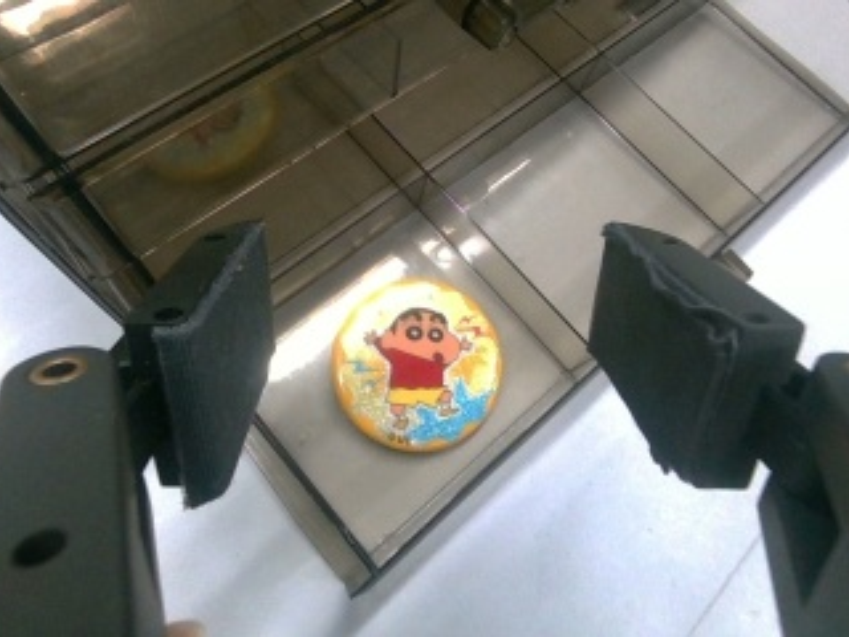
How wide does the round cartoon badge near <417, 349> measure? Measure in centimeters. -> 4.3 centimeters
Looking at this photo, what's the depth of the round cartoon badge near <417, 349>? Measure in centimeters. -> 14.6 centimeters
